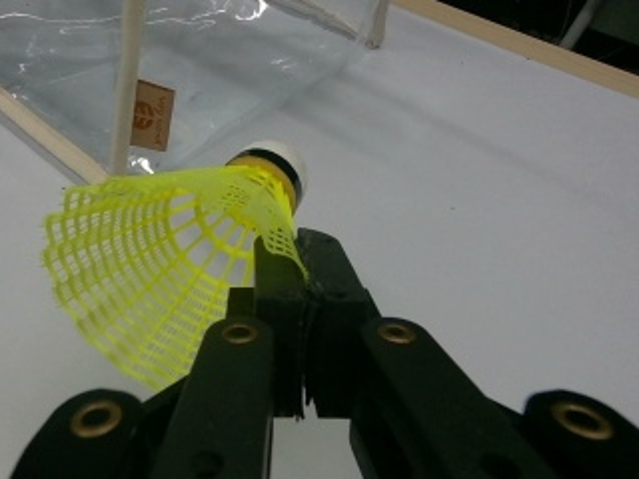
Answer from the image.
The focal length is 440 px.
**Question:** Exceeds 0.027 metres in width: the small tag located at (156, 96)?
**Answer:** no

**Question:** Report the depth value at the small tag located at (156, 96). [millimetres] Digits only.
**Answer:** 196

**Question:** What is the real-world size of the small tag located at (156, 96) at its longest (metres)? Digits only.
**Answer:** 0.029

